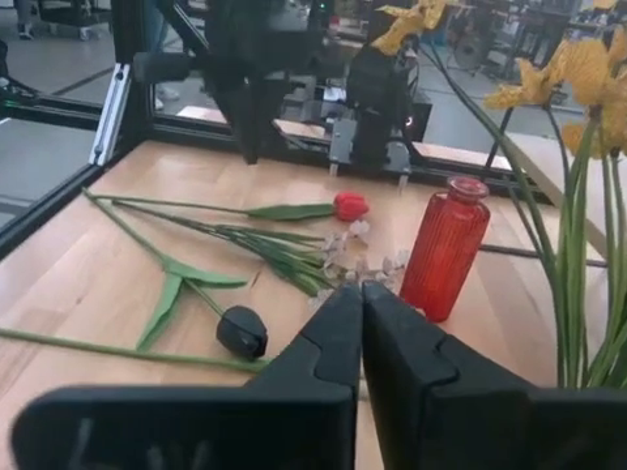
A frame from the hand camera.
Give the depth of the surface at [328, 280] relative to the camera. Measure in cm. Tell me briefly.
Roughly 40.2 cm from the viewpoint.
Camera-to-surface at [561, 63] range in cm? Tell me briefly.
I'd estimate 14.1 cm.
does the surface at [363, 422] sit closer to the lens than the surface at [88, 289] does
yes
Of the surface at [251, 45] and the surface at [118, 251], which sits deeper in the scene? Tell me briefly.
The surface at [118, 251] lies farther out.
